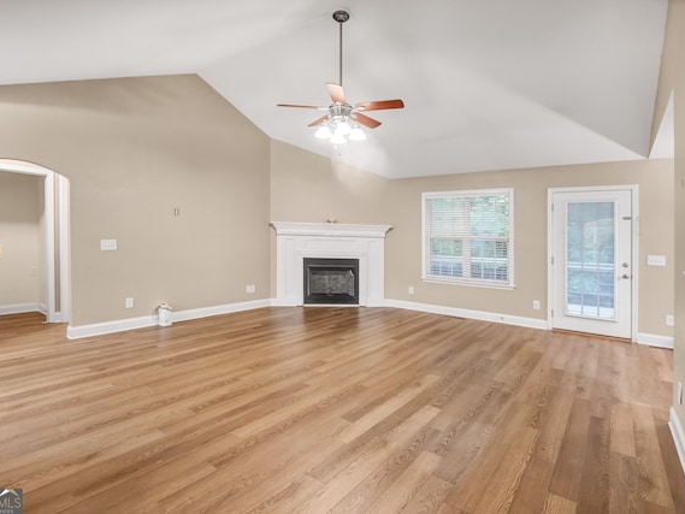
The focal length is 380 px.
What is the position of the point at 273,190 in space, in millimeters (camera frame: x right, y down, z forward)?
(-1232, -1183, 6703)

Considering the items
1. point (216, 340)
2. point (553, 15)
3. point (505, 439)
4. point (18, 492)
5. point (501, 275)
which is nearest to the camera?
point (18, 492)

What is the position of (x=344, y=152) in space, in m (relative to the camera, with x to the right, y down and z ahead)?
(0.04, -1.77, 6.37)

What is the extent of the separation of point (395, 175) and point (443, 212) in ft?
3.48

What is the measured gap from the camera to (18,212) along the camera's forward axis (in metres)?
5.98

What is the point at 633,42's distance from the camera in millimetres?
2984

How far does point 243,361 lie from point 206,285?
7.93ft

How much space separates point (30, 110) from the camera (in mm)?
4055

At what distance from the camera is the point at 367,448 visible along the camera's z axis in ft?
7.36

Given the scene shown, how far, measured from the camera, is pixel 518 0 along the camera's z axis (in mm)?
2825

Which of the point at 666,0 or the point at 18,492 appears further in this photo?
the point at 666,0

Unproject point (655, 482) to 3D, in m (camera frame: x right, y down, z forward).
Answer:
(1.63, 1.18, 2.02)

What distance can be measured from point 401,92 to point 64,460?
174 inches

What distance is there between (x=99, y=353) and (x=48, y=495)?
8.23ft

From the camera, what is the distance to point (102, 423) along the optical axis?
8.11ft

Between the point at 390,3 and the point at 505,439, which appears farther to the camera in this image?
the point at 390,3

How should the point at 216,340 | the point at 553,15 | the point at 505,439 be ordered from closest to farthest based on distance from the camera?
1. the point at 505,439
2. the point at 553,15
3. the point at 216,340

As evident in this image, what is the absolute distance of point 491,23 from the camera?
3.10 metres

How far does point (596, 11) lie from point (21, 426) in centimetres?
488

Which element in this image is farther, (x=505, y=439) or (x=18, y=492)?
(x=505, y=439)

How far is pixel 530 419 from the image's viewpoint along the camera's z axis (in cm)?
267

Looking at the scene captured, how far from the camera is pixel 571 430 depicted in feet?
8.33

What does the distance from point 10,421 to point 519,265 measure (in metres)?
5.81
